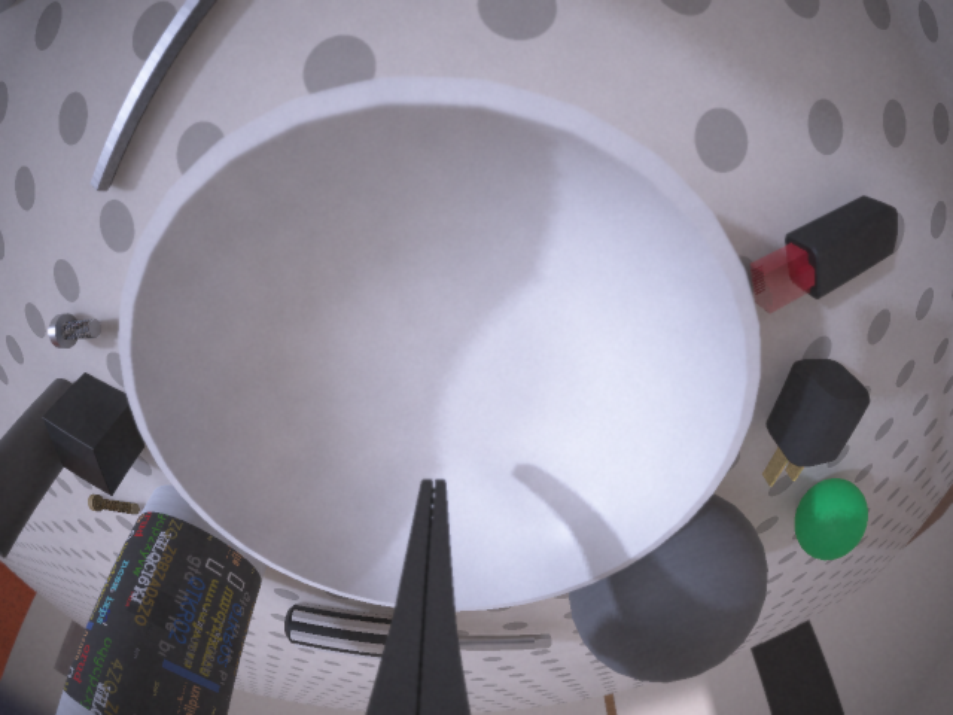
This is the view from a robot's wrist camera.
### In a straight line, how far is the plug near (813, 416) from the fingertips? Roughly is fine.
11 cm

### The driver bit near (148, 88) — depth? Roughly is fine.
5 cm

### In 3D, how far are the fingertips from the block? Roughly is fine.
11 cm

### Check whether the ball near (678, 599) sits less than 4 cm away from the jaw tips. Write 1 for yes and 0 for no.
0

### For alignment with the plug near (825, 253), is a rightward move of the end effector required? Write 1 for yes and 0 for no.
1

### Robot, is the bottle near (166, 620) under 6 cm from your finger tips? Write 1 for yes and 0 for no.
0

